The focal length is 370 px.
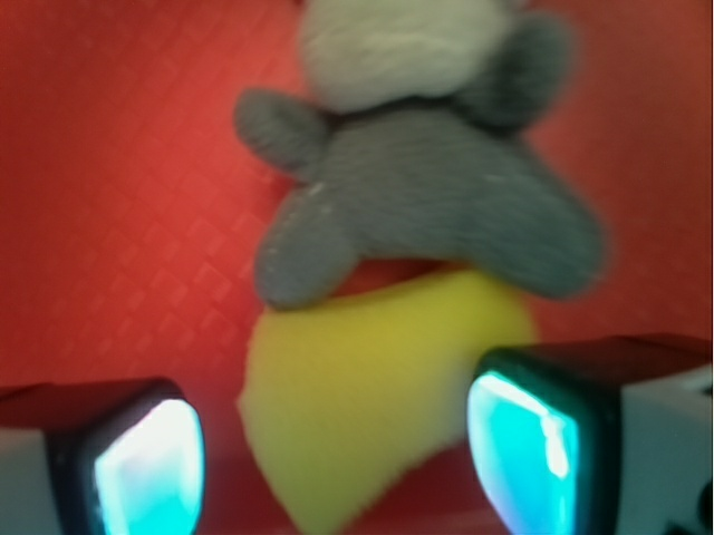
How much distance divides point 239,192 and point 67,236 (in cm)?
5.2

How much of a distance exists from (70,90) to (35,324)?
2.70 inches

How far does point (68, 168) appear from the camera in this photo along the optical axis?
0.324 ft

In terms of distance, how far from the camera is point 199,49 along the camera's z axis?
0.309 feet

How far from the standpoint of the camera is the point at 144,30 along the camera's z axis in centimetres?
9.4

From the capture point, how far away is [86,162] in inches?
3.87

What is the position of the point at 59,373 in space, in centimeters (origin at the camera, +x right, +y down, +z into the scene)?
(-8.3, 3.0, 10.3)

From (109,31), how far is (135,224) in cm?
5.5

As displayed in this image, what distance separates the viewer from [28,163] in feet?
0.32

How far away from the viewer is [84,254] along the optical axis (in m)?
0.10

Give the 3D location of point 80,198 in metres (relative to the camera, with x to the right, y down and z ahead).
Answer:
(-0.073, -0.021, 0.099)

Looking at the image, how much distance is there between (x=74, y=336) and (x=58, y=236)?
2.9 cm

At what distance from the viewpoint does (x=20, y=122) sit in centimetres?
9.7

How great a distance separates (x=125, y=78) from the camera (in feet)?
0.31

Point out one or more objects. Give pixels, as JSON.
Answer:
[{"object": "green sponge", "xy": [373, 391]}, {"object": "grey plush", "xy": [430, 212]}]
